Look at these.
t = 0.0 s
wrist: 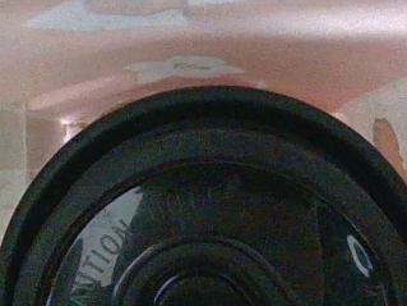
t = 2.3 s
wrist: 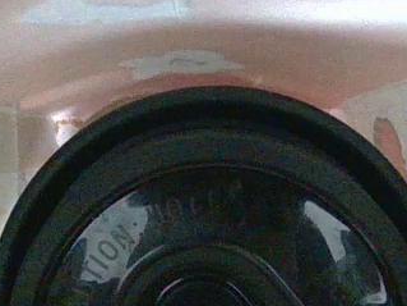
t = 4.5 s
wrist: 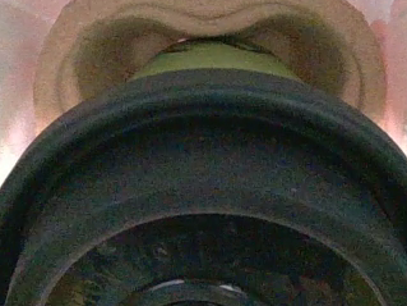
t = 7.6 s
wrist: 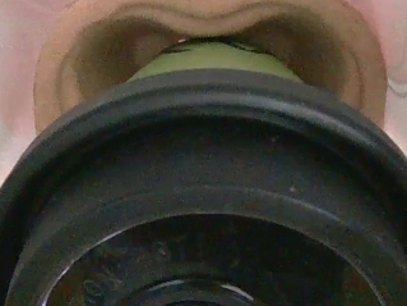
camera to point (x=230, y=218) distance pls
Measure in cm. 7.1 cm
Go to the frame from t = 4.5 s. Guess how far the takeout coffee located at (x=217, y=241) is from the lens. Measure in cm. 7.3 cm
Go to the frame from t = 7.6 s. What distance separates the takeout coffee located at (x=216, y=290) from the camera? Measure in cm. 7.4 cm
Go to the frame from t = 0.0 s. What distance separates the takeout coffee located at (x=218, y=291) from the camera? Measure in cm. 8.1 cm
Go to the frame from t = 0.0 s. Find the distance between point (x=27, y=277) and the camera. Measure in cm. 8.3 cm
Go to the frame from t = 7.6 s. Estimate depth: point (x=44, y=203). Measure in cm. 8.1 cm
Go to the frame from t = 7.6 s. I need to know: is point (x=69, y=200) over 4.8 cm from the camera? Yep
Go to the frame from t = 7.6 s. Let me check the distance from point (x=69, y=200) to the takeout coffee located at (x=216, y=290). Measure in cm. 2.6 cm
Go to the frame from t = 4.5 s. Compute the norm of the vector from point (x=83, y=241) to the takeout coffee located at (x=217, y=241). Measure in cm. 1.9 cm
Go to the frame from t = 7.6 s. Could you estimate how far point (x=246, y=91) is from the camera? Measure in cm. 7.4 cm
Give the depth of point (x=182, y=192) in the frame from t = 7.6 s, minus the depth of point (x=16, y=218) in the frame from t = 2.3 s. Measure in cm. -2.5 cm
